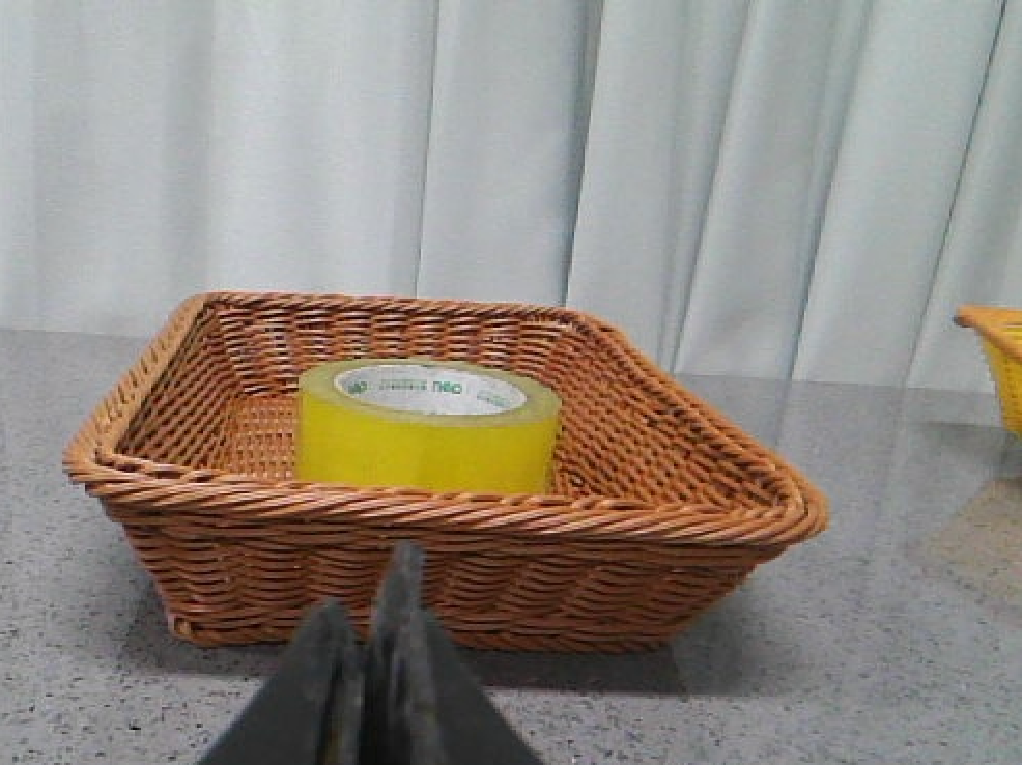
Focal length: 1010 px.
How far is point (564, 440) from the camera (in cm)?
52.5
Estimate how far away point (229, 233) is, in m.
0.759
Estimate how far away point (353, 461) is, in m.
0.394
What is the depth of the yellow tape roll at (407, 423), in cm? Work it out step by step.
Real size ≈ 10.1 cm
Opposite edges: (301, 415), (553, 433)
Apparent size = √((553 − 301)² + (433 − 415)²) = 253 px
Depth = focal length × real size ÷ apparent size = 1010 × 10.1 ÷ 253 = 40.3 cm
